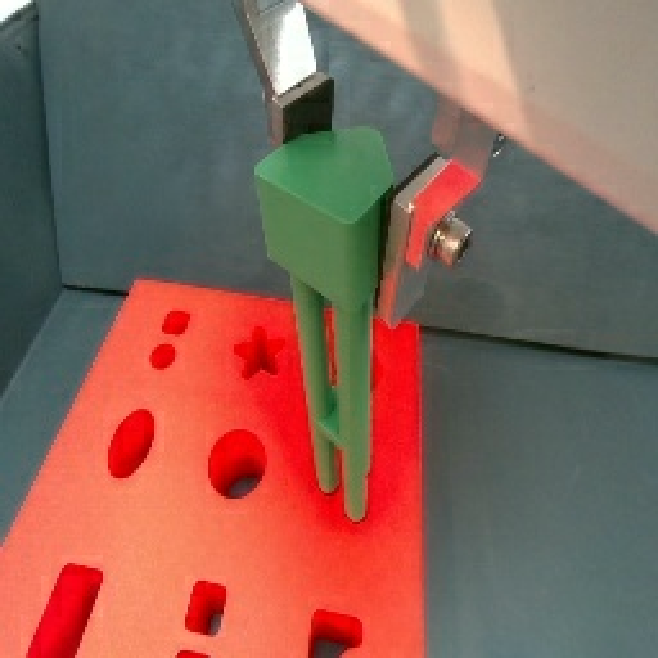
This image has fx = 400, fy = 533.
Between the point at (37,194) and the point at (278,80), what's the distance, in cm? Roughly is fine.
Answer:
Approximately 34 cm.
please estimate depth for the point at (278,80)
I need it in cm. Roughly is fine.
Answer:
Around 12 cm.
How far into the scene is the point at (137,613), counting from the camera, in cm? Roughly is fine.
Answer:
It's 20 cm away.
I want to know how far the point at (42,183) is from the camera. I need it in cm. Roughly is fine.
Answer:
About 37 cm from the camera.
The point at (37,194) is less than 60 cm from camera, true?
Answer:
Yes.
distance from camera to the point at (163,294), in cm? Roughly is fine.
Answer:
Roughly 32 cm from the viewpoint.
